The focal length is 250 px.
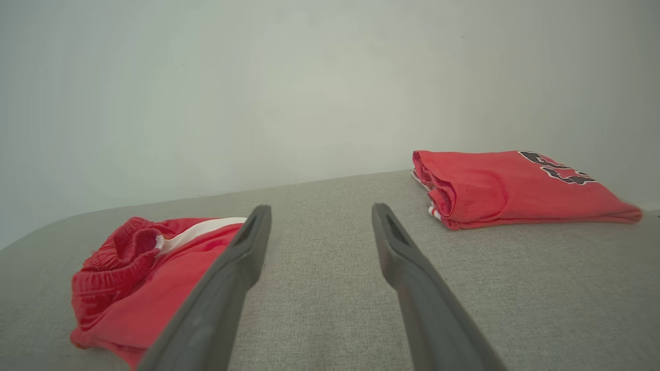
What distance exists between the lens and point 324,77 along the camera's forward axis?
0.55 m

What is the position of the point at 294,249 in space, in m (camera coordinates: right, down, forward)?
(-0.041, 0.051, 0.288)

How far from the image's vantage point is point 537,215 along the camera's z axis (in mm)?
266

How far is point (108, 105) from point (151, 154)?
5.61 inches

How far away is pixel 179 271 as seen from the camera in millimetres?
221

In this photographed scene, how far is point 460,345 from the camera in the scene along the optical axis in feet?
0.18

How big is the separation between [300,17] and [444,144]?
0.41 metres

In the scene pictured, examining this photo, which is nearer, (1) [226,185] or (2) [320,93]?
(2) [320,93]

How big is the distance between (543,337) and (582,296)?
2.30 inches

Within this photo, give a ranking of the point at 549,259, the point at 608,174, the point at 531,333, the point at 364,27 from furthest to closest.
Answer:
the point at 608,174 → the point at 364,27 → the point at 549,259 → the point at 531,333

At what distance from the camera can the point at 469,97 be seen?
0.55 m

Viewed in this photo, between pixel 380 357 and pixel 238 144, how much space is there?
574 millimetres

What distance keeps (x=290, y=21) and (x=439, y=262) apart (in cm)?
53.2

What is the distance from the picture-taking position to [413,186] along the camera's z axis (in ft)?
1.29

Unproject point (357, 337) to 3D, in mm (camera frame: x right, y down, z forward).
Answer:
(21, 102, 193)

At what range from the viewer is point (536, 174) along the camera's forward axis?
311 mm

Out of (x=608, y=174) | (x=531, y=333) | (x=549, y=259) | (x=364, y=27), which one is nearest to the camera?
(x=531, y=333)

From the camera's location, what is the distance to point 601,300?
0.623ft

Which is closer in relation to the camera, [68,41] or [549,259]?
[549,259]

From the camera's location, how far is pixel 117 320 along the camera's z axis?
0.621ft

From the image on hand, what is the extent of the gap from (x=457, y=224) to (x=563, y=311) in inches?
4.54

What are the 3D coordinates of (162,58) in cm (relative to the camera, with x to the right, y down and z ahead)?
(-36.9, -32.0, 54.5)
